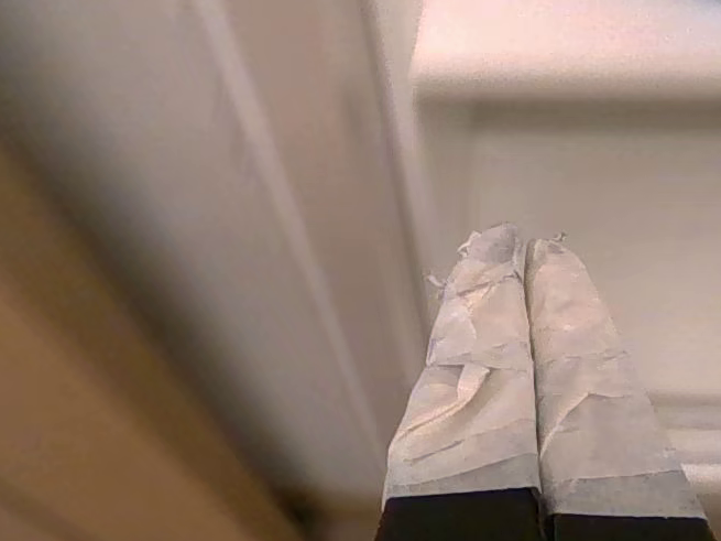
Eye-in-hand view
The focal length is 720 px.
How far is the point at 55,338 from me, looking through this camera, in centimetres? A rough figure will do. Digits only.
35
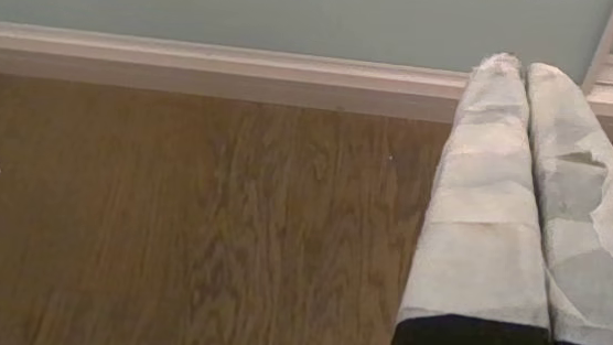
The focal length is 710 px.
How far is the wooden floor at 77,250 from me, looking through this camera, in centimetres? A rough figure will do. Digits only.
75
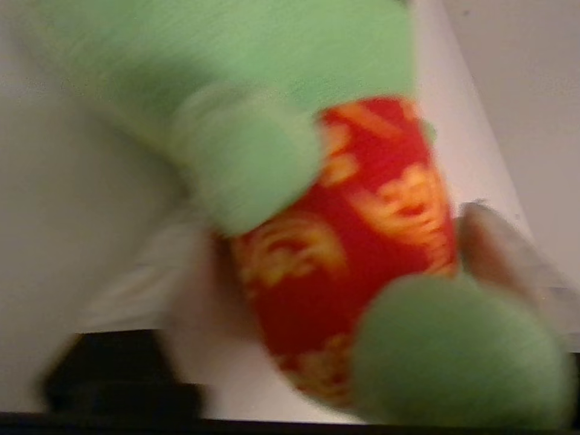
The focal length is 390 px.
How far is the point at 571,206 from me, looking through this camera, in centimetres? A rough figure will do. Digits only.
36
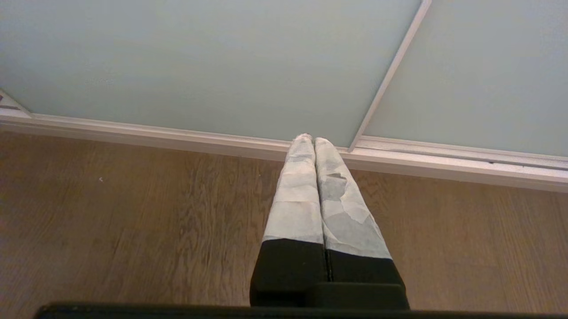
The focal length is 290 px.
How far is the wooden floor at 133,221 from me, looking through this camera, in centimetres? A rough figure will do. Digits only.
67
